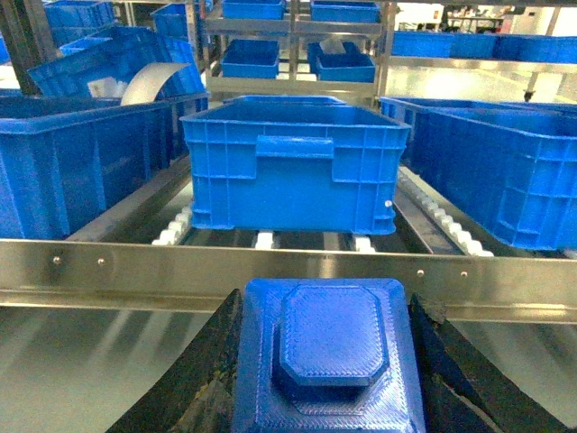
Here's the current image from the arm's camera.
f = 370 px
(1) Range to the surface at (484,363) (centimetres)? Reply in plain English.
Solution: The distance between the lens and the surface at (484,363) is 7.1cm.
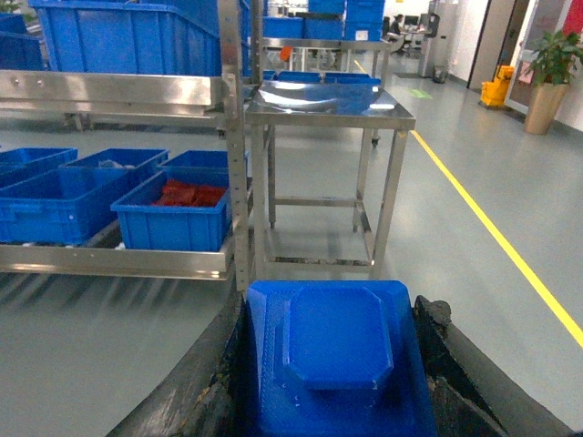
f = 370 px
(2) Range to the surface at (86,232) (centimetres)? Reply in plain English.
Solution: The distance between the lens and the surface at (86,232) is 128.5cm.
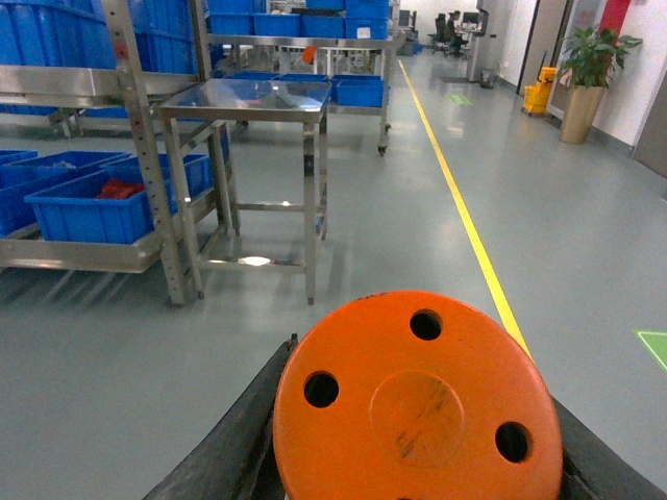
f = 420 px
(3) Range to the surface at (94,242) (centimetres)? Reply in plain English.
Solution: The distance between the lens and the surface at (94,242) is 143.4cm.
